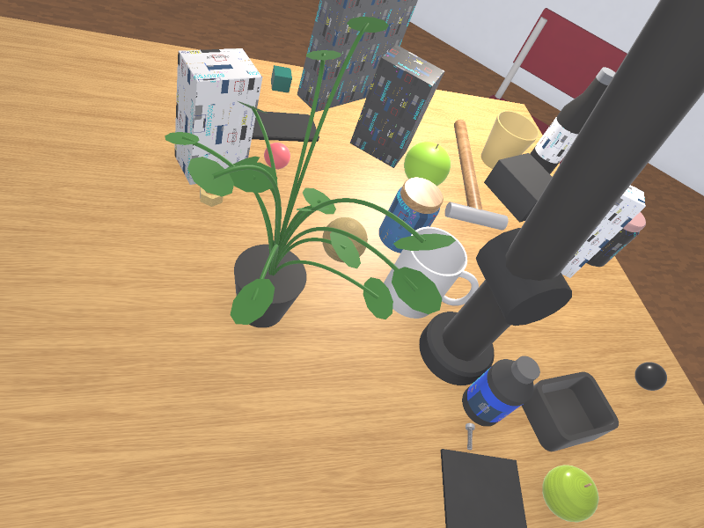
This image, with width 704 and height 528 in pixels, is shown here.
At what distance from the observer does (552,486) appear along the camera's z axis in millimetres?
597

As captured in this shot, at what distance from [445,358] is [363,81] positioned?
59.7 cm

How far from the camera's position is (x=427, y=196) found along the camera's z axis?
74.1 centimetres

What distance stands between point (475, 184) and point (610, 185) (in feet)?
1.726

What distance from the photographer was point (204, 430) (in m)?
0.557

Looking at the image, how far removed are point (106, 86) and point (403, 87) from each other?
49.3cm

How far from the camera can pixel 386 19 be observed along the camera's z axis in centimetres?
91.0

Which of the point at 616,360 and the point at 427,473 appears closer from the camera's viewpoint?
the point at 427,473

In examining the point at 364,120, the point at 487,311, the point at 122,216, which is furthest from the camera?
the point at 364,120

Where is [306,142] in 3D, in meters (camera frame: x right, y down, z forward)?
(-0.043, -0.116, 0.484)

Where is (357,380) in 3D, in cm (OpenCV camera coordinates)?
(0.7, 14.9, 65.0)

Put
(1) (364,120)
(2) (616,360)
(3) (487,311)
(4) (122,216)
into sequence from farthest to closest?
(1) (364,120) > (2) (616,360) > (4) (122,216) > (3) (487,311)

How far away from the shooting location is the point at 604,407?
69.1 centimetres

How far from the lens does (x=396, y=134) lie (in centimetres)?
88.8

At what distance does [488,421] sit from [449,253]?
23.1 centimetres

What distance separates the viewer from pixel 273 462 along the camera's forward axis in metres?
0.558

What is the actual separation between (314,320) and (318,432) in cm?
15.2

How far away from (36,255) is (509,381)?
595 mm

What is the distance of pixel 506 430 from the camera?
0.669 meters

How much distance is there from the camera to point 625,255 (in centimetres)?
258.2

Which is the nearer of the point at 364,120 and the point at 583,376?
the point at 583,376

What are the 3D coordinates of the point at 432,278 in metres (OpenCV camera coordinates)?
(0.105, 0.019, 0.664)

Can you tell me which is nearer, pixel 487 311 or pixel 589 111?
pixel 487 311
